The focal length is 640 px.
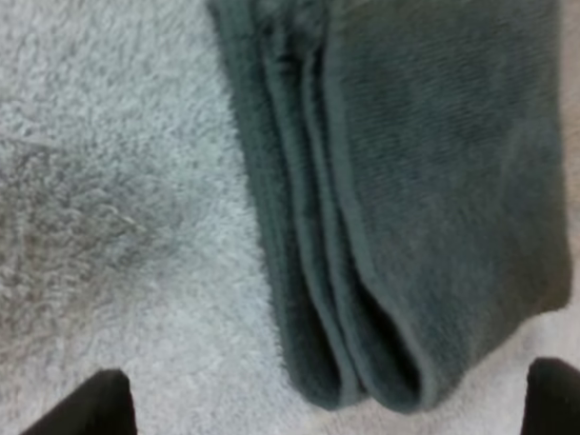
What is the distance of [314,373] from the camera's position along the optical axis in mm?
213

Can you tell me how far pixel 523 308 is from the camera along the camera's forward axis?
26.0 cm

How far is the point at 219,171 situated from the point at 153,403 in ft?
0.22

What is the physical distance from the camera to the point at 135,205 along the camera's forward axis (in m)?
0.17

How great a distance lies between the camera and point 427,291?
0.22 metres

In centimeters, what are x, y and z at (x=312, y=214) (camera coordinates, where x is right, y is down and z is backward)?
(0.7, -0.1, -20.2)

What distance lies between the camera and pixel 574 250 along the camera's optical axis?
34.1 cm

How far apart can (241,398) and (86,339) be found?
0.06m

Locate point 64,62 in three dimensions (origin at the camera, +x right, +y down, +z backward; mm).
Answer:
(-52, -36, -150)

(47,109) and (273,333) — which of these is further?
(273,333)

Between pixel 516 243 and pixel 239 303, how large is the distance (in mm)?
127

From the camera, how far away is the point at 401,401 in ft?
0.70

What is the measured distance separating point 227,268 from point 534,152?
14.8cm

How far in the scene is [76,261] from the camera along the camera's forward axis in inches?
6.15

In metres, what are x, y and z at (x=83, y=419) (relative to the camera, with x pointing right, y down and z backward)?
(-0.028, 0.028, -0.089)

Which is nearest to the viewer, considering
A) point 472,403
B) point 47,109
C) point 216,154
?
point 47,109

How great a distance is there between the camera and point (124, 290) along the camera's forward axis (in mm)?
166

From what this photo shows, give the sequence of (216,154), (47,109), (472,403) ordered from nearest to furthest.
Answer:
(47,109)
(216,154)
(472,403)

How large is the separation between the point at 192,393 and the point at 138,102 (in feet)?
0.27

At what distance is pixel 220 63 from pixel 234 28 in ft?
0.04

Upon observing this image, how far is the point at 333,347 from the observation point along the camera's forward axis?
0.696 feet

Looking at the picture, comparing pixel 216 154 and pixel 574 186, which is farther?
pixel 574 186
